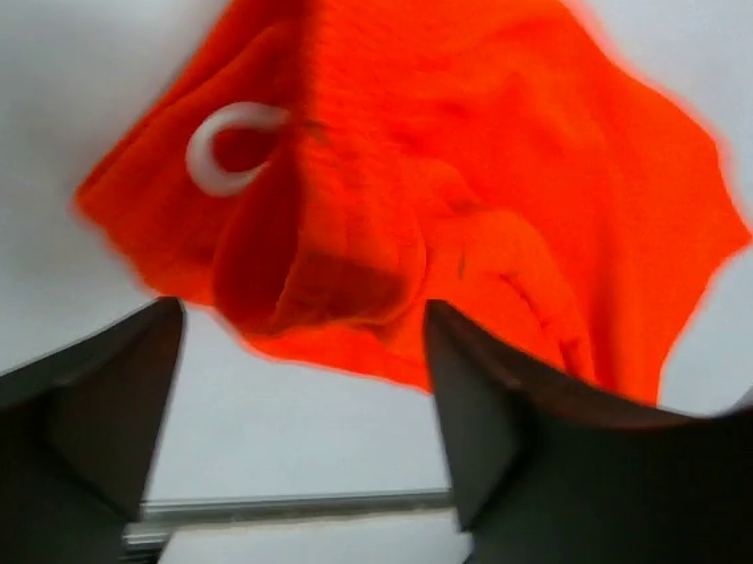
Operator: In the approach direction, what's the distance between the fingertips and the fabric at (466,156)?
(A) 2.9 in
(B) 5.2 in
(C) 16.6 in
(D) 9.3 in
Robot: B
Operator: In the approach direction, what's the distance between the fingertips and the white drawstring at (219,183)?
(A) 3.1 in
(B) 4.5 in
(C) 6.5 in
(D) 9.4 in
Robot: A
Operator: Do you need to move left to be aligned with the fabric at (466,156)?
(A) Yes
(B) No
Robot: B
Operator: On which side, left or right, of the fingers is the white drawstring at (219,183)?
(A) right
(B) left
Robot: B
